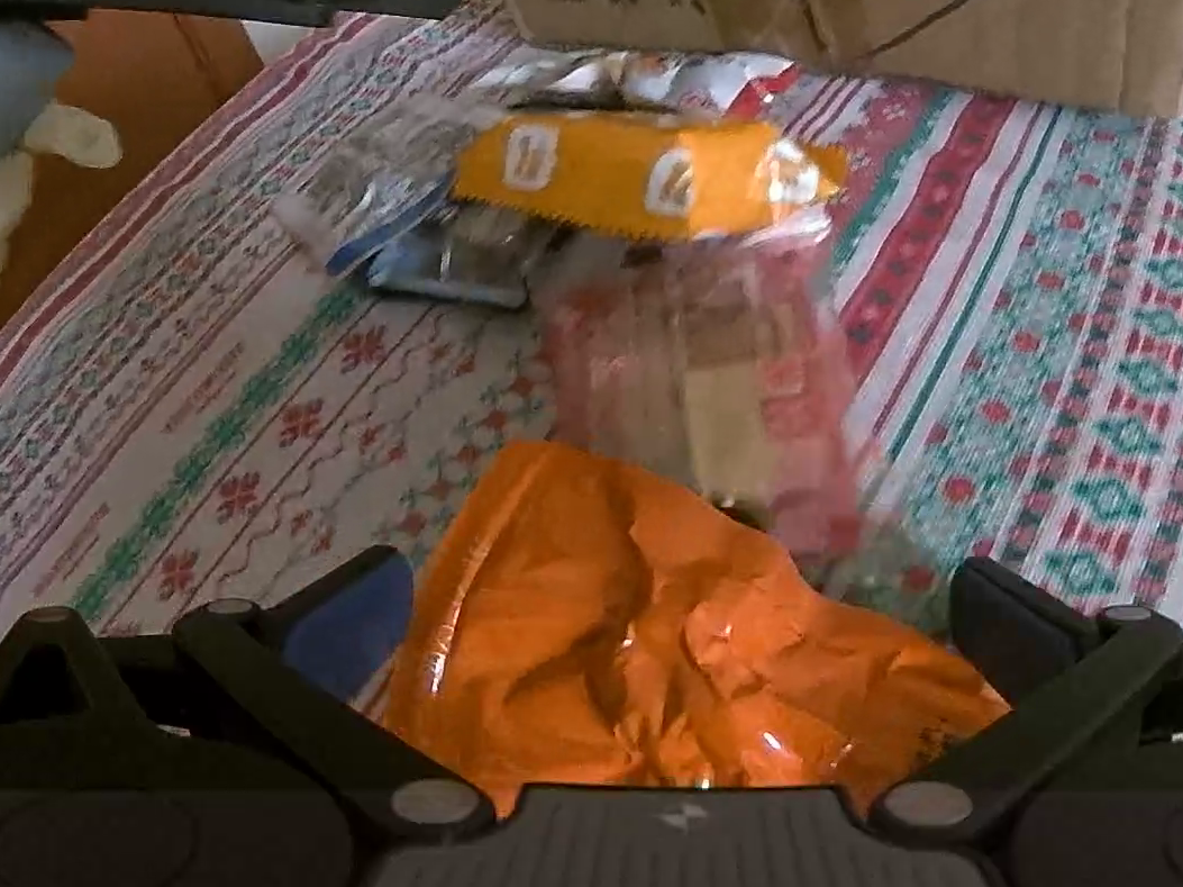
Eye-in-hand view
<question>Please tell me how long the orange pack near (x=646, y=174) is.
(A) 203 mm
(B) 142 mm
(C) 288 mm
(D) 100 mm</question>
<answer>D</answer>
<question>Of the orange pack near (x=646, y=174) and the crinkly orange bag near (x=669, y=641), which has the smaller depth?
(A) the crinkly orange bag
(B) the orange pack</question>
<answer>A</answer>
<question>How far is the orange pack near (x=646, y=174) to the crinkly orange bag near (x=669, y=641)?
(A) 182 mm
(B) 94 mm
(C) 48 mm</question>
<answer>B</answer>
